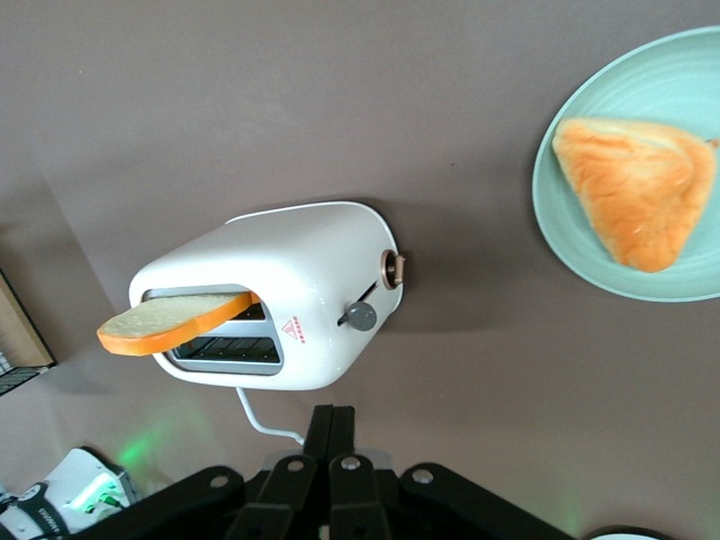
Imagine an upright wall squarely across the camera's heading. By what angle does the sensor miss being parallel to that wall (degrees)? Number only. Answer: 56
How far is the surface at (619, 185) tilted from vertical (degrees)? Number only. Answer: 82
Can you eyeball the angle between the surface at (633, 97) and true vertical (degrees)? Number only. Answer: 86
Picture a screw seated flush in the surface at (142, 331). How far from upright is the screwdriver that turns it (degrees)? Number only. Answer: 89
